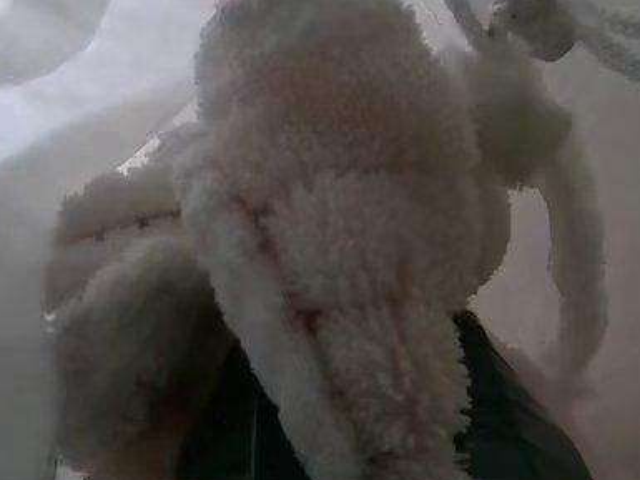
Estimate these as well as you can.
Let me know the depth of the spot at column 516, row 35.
About 9.2 cm.
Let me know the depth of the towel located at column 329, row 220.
About 6.3 cm.
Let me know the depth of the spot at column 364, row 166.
About 6.9 cm.
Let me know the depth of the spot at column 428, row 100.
About 7.1 cm.
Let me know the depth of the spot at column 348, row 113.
About 6.9 cm.
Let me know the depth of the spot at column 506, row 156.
About 8.9 cm.
